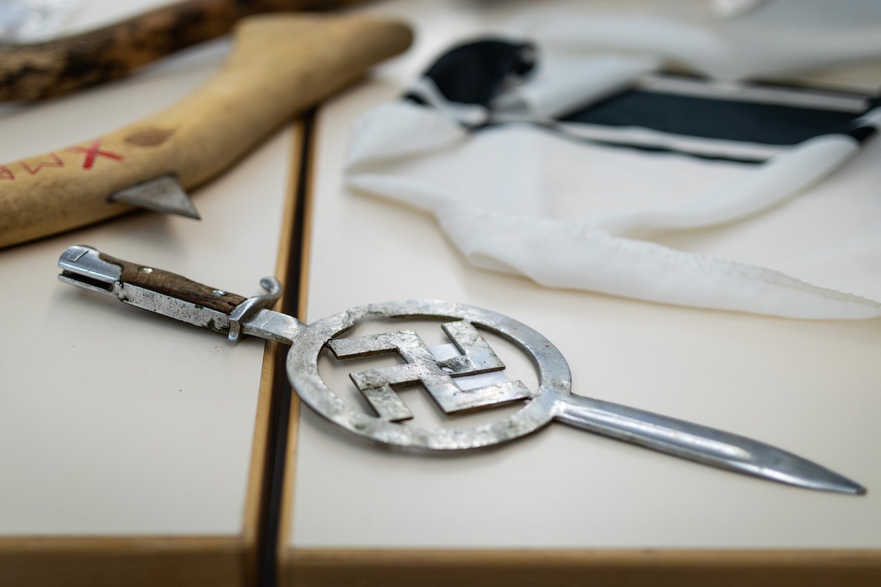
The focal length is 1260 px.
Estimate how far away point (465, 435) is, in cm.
68.4
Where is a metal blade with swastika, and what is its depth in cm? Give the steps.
Location: (435, 376)
Opposite edges: (59, 264), (861, 486)
Apparent size = √((861 − 59)² + (486 − 264)²) = 832 px
Actual size ≈ 48.1 cm
Depth = focal length × actual size ÷ apparent size = 1260 × 48.1 ÷ 832 = 72.8 cm
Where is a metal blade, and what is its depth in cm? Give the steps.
Location: (701, 445)
Opposite edges: (556, 405), (865, 490)
Apparent size = √((865 − 556)² + (490 − 405)²) = 320 px
Actual size ≈ 17.6 cm
Depth = focal length × actual size ÷ apparent size = 1260 × 17.6 ÷ 320 = 69.3 cm
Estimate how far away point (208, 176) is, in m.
0.974
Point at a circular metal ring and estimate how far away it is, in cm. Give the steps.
Location: (414, 435)
Opposite edges: (287, 369), (570, 387)
Apparent size = √((570 − 287)² + (387 − 369)²) = 284 px
Actual size ≈ 16.2 cm
Depth = focal length × actual size ÷ apparent size = 1260 × 16.2 ÷ 284 = 71.9 cm
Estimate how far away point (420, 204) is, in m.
0.932
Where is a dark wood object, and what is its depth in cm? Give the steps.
Location: (175, 286)
Opposite edges: (102, 260), (238, 304)
Apparent size = √((238 − 102)² + (304 − 260)²) = 143 px
Actual size ≈ 8.7 cm
Depth = focal length × actual size ÷ apparent size = 1260 × 8.7 ÷ 143 = 76.7 cm
